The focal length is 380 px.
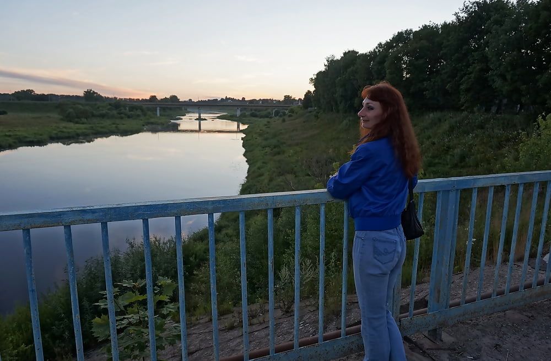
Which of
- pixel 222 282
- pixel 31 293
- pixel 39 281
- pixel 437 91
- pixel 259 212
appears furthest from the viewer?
pixel 437 91

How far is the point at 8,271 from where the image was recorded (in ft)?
34.2

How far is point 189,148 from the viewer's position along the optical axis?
41625mm

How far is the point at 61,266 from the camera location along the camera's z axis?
35.5 ft

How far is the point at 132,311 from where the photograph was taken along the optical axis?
2561mm

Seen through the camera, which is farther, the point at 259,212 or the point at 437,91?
the point at 437,91

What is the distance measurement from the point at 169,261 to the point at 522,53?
16.5 meters

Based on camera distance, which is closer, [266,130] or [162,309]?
[162,309]

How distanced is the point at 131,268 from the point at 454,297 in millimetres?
6389

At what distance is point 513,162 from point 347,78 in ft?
103

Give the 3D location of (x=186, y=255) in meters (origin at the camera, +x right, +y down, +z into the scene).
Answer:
(-2.39, 2.02, 10.12)

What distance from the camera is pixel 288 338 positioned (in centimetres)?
353

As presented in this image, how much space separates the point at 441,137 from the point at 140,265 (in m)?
16.0

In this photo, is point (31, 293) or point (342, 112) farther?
point (342, 112)

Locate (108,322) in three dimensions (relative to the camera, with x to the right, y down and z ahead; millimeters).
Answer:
(-1057, 897, 2387)

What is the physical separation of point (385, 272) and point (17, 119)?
240 ft

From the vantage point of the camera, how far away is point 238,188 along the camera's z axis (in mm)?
21828

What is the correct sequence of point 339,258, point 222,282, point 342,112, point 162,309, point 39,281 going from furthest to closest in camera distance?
1. point 342,112
2. point 39,281
3. point 222,282
4. point 339,258
5. point 162,309

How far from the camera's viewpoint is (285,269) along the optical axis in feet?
18.2

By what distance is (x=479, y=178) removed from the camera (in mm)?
2775

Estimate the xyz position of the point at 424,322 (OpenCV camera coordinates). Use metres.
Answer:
(1.14, 1.08, 2.88)

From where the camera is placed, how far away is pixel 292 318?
4.11 meters

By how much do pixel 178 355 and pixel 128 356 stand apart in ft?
5.78
